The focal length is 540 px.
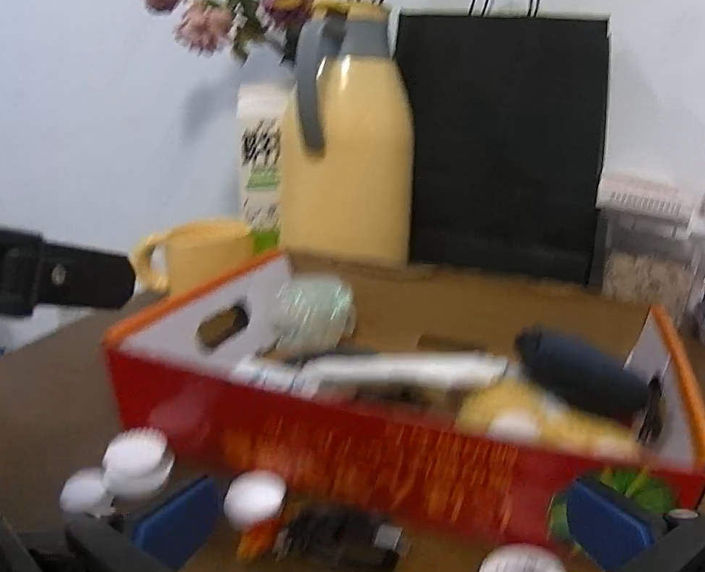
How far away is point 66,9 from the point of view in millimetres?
1003

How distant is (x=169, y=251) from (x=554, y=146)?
0.410 m

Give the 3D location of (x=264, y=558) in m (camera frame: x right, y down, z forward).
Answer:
(-0.043, 0.126, 0.226)

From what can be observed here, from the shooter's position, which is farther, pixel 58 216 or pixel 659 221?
pixel 58 216

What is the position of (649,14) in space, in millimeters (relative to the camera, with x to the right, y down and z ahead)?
(350, -348, 523)

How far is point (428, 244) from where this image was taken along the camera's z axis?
631 mm

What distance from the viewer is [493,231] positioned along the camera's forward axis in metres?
0.586

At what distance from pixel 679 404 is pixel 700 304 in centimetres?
33.3

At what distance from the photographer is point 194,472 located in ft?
0.939

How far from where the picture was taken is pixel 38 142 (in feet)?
3.811

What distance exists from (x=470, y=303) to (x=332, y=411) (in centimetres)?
22.8

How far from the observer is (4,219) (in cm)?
133.5

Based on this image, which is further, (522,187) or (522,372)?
(522,187)

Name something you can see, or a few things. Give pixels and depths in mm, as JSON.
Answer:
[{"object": "dark case", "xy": [581, 369], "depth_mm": 248}]

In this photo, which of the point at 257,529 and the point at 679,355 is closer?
the point at 257,529

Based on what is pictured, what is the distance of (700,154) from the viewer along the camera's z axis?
54.3cm

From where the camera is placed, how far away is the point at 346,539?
0.738 feet

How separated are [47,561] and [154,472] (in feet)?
0.699
